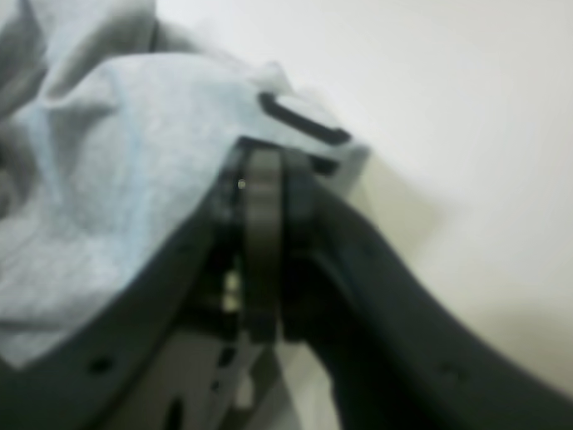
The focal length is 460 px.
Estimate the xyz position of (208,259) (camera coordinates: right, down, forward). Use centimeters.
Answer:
(-1.4, 0.8, 8.3)

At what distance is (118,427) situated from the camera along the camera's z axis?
0.178 ft

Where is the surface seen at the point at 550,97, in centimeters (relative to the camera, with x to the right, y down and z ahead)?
(10.2, -4.5, 17.9)

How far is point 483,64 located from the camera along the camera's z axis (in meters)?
0.19

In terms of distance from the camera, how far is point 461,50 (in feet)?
0.65

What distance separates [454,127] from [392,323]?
14.7cm

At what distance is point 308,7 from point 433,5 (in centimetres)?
6.4

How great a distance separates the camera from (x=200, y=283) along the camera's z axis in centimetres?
8.0

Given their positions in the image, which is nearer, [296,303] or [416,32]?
[296,303]

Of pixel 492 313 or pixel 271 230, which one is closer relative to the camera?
pixel 271 230

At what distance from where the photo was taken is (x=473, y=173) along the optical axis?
18.5 cm

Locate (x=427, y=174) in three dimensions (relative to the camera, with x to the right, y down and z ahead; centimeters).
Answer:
(5.9, -1.7, 19.3)

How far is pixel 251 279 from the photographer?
9.3 centimetres

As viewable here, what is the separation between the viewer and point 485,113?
0.617 feet

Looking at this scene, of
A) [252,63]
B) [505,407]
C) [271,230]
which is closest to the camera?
[505,407]

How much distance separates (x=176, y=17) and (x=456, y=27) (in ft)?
0.55

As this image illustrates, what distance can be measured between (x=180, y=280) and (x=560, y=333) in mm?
144

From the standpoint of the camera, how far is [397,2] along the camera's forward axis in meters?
0.21

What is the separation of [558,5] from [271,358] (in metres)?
0.19

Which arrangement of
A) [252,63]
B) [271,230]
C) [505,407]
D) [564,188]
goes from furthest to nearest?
[252,63], [564,188], [271,230], [505,407]

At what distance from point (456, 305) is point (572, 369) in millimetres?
42

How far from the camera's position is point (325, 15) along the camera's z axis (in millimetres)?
231
